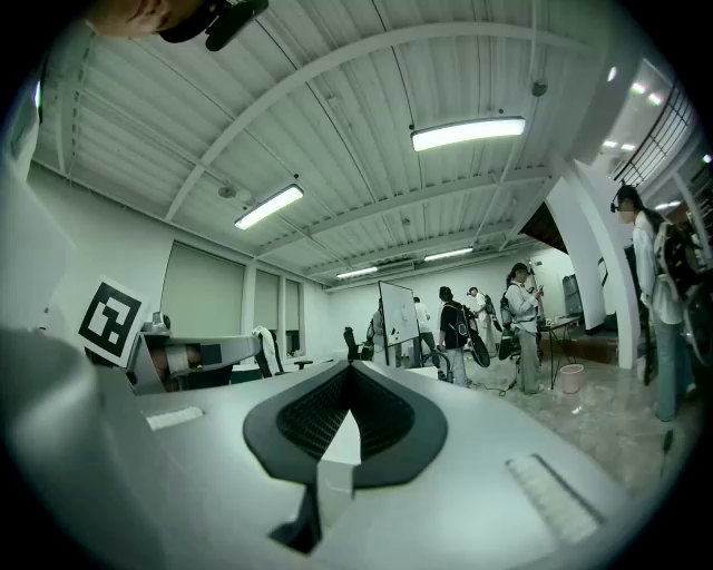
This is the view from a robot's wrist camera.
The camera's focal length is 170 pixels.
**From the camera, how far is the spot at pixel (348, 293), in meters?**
4.94

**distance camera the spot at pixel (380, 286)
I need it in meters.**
2.21

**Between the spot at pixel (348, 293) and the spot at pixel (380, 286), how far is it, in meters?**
2.80

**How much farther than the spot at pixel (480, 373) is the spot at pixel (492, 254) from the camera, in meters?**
1.48

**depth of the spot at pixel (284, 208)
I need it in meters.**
2.29

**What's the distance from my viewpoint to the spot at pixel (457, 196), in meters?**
2.26

